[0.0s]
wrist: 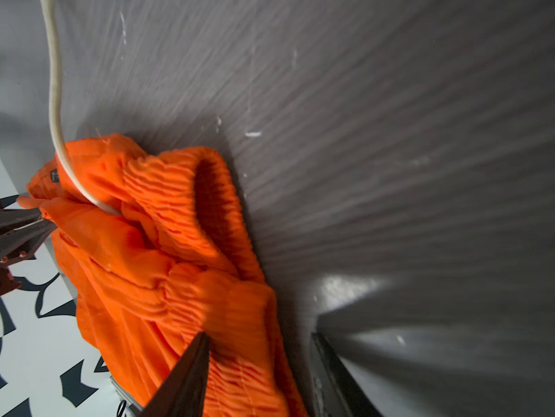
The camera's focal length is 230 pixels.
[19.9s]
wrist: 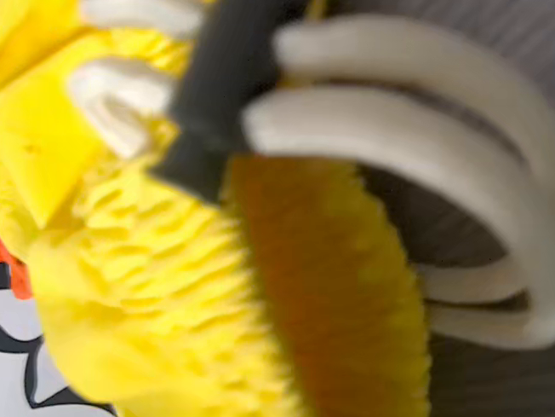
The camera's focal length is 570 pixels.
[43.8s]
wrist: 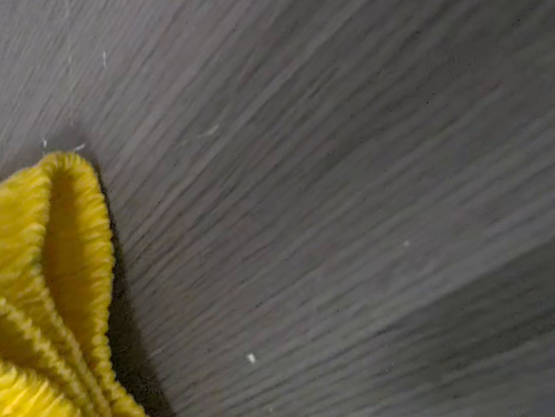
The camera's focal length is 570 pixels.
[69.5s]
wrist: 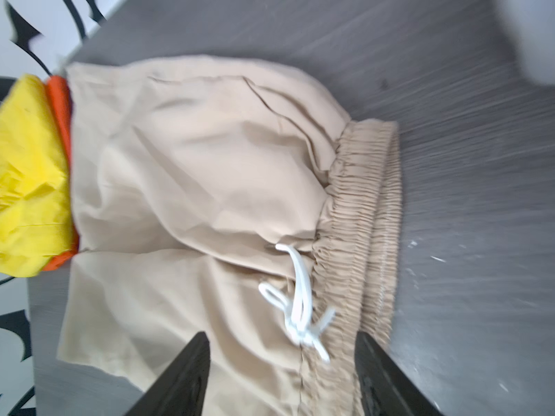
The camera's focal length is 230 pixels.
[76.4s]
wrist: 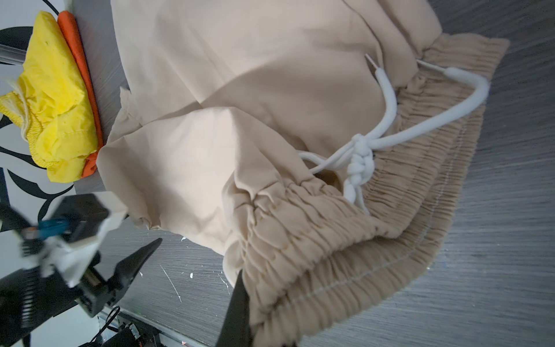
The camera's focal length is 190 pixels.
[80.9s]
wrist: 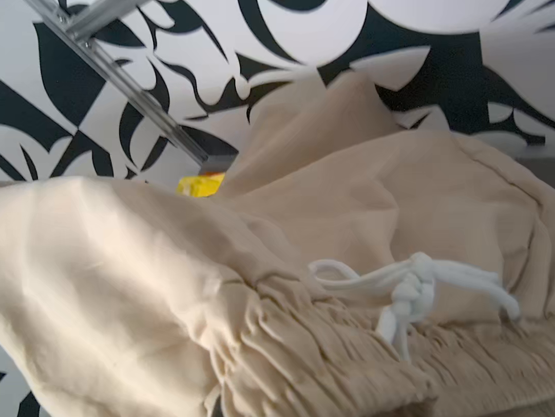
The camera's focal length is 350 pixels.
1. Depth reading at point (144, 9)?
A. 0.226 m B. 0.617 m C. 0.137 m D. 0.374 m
B
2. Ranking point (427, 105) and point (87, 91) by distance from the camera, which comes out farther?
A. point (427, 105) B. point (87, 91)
B
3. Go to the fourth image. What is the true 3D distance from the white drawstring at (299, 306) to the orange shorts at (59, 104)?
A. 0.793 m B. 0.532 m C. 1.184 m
B
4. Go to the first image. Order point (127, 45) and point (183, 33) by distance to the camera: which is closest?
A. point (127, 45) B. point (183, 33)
B
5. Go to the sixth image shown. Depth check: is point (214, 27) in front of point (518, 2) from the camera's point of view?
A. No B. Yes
A
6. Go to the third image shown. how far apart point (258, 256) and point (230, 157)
0.023 m
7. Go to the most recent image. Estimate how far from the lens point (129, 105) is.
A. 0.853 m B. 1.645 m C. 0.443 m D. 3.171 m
A
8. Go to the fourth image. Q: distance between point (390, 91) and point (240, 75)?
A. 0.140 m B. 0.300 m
A
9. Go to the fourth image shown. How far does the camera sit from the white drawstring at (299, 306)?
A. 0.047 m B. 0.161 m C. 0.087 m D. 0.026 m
B
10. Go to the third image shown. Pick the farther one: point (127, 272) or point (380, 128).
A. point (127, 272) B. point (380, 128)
A
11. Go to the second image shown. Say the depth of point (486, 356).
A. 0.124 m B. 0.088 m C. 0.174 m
B
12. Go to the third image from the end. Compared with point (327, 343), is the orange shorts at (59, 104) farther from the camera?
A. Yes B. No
A
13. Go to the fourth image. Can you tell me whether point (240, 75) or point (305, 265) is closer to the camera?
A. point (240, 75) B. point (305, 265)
B
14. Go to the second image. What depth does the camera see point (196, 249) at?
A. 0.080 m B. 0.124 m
A
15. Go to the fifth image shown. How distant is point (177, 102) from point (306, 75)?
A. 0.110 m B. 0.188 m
B
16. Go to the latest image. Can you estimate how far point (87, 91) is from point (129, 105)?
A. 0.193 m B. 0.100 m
B
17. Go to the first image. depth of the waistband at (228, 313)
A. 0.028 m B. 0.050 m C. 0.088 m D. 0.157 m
C
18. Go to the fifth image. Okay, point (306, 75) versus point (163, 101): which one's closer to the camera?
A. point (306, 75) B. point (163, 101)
A
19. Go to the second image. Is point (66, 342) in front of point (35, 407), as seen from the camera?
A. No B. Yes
B
